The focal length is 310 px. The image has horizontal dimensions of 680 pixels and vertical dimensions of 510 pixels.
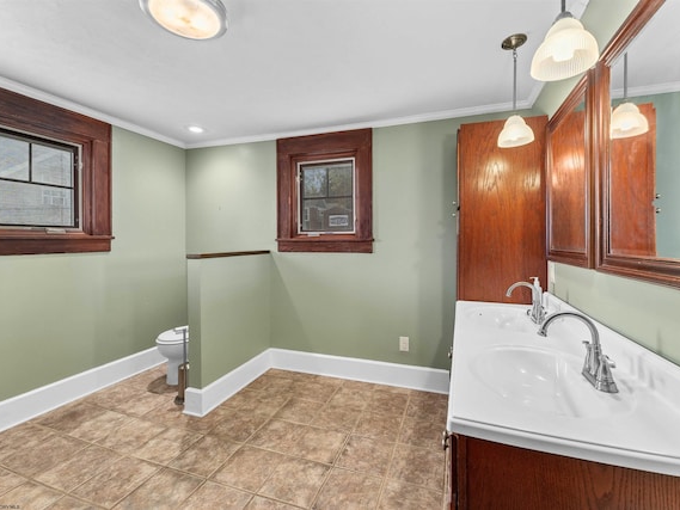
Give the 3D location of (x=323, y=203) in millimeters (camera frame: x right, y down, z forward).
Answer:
(-155, -494, 2978)

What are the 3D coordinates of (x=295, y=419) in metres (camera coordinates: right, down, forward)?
(-0.31, 1.15, 2.17)

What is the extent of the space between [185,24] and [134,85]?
0.99 metres

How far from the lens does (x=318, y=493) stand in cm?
154

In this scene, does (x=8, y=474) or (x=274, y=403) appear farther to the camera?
(x=274, y=403)

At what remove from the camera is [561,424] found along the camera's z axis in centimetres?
66

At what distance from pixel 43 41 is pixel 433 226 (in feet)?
8.72

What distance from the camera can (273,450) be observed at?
1.86 metres

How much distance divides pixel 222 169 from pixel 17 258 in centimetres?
172

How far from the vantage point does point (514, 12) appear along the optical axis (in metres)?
1.42

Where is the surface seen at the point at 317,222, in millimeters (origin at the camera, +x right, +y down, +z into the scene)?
(-214, -313, 3001)

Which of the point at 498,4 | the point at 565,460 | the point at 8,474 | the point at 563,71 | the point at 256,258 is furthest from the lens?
the point at 256,258

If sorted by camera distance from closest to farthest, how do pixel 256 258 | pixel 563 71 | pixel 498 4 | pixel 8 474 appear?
pixel 563 71, pixel 498 4, pixel 8 474, pixel 256 258

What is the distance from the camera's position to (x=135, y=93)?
2257 millimetres

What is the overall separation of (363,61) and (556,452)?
198 cm

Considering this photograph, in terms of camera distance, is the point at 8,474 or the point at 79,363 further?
the point at 79,363

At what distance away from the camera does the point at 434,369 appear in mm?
2577

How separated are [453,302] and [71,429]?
112 inches

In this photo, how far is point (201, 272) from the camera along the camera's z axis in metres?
2.25

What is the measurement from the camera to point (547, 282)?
1890mm

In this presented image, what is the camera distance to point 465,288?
2.04m

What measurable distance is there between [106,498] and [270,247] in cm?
205

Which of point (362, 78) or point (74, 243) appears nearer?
point (362, 78)
